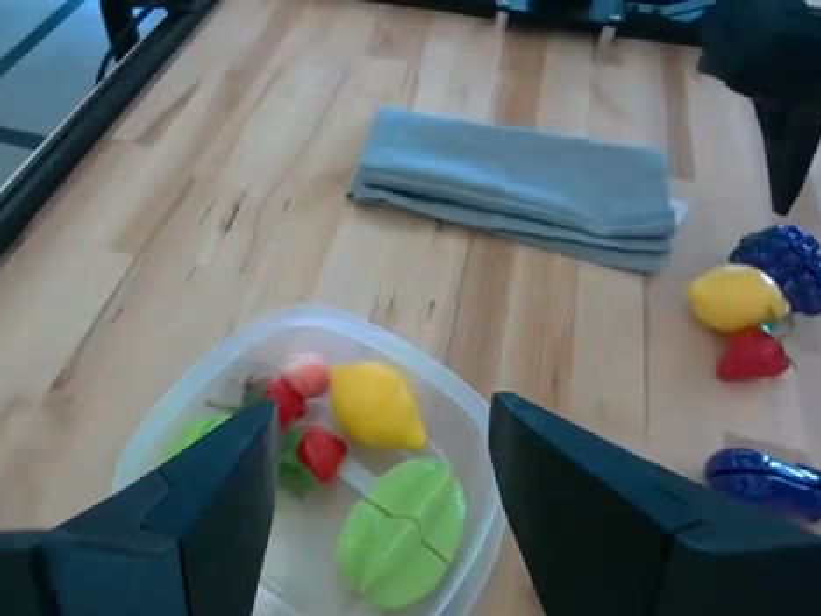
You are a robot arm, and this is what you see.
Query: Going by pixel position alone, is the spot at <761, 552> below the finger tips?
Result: yes
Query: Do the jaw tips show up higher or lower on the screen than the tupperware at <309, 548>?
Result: higher
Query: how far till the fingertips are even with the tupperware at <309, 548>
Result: approximately 136 mm
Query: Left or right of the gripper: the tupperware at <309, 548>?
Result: left
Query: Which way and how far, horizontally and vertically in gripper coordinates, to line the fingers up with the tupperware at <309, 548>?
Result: left: 20 mm; down: 152 mm
